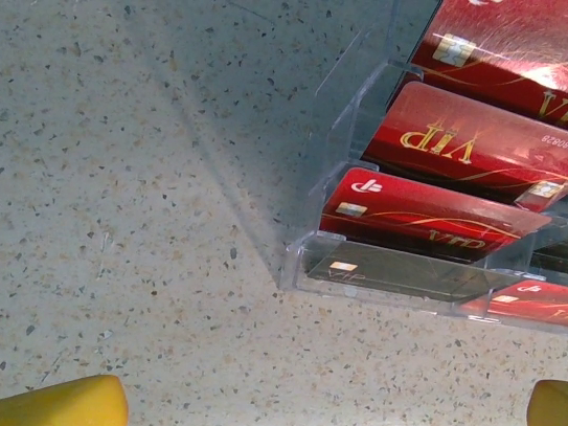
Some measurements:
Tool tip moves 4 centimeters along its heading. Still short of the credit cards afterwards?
Yes
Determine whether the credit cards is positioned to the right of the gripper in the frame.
Yes
